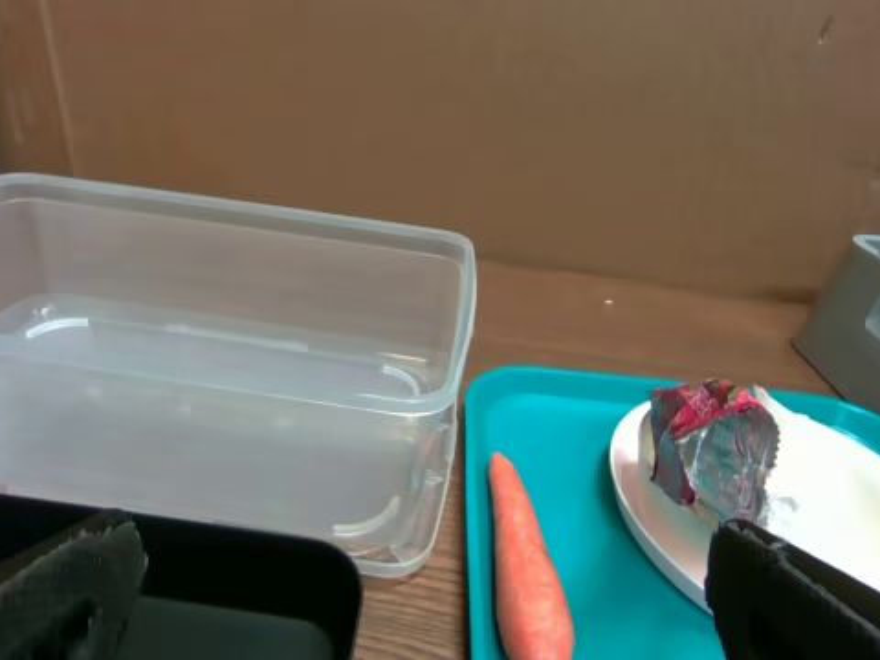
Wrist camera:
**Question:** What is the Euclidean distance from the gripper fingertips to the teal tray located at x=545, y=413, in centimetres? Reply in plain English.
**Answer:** Distance from the fingertips to the teal tray: 30.9 centimeters.

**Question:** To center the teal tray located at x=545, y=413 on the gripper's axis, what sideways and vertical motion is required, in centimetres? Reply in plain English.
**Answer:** The in-plane displacement from the gripper axis to the teal tray located at x=545, y=413 amounts to 7.8 centimeters to the right and 14.9 centimeters down.

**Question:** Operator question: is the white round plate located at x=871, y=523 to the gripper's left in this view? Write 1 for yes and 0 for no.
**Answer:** 0

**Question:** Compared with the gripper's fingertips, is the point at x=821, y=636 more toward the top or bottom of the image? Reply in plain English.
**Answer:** The point at x=821, y=636 is nearer the bottom of the image than the gripper's fingertips.

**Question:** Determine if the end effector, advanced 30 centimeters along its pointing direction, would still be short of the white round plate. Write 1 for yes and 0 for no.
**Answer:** 0

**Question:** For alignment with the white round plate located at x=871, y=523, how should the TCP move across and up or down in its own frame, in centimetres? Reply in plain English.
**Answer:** Move 23.4 centimeters to the right and 15.5 centimeters down.

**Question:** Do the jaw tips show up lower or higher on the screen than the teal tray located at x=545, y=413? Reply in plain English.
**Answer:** The jaw tips are lower in the camera image.

